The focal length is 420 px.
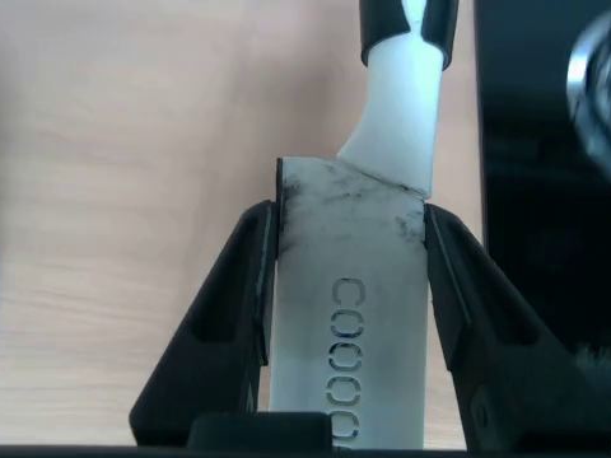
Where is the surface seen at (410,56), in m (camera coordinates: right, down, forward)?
(0.030, -0.050, 0.119)

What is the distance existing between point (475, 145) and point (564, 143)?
0.228ft

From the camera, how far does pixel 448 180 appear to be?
1.033 ft

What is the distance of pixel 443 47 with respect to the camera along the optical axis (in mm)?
124

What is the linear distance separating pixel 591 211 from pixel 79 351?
0.37 m

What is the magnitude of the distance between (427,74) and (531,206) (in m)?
0.23

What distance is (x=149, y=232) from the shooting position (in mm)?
293

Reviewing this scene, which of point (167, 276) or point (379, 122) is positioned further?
point (167, 276)

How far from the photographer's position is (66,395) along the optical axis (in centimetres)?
26.0

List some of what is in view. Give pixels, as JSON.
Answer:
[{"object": "white-bladed knife", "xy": [351, 323]}]

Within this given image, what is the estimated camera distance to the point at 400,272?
0.11 m

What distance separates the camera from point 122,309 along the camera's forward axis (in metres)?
0.28

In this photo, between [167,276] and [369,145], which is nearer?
[369,145]

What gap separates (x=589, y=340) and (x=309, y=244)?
0.842 ft

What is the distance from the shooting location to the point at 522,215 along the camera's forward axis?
0.30m

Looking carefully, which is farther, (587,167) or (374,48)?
(587,167)

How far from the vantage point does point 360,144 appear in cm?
11.7

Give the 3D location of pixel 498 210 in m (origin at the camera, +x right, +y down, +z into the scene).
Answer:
(0.143, -0.014, 0.304)
